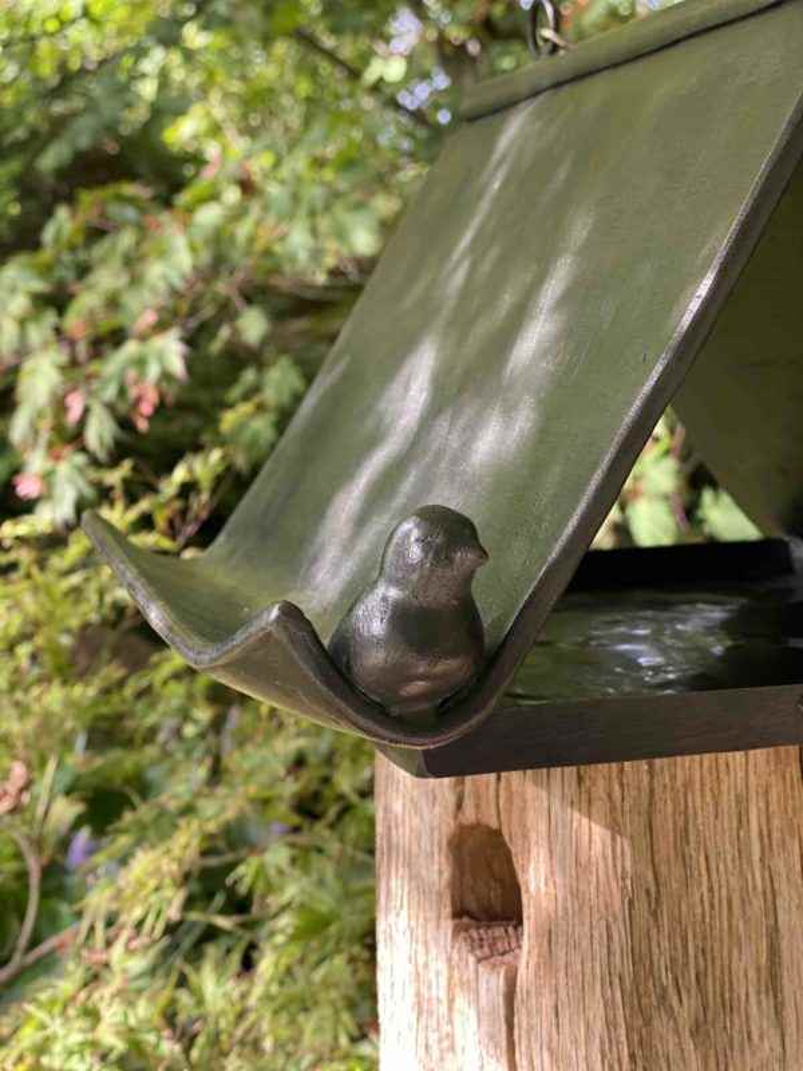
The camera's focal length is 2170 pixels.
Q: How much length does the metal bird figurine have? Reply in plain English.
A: I make the metal bird figurine about 2.1 inches.
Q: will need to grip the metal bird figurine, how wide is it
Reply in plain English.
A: About 1.3 inches across.
